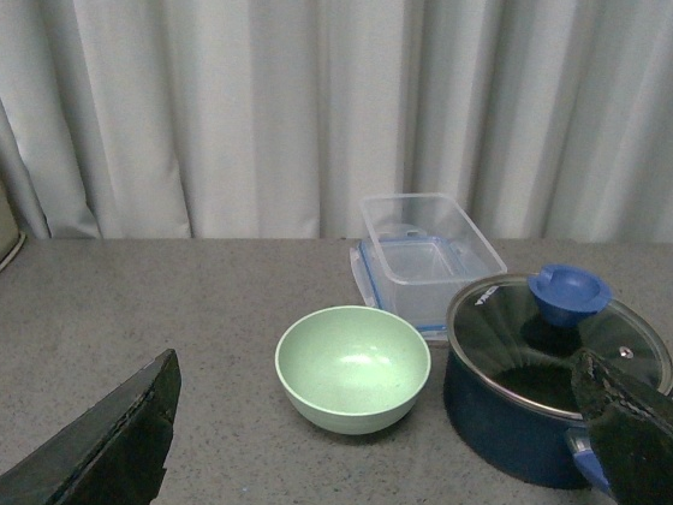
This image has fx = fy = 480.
Seen from the camera, the green bowl at (353,369) lies at a depth of 46.5 cm.
From the camera, point (297,114) is more distant than point (231,493) by 25.9 cm.
From the lens, point (346,337) is about 47.0 cm away.
Measured point to point, point (346,337) and the green bowl at (353,369) are 3.2 cm apart.
As the crow flies, point (231,493) to point (297,114) is 44.6 cm.
The z-distance from the camera to point (489,9) is 56.9 cm.
From where the picture was taken, point (445,45) is about 60.6 cm away.
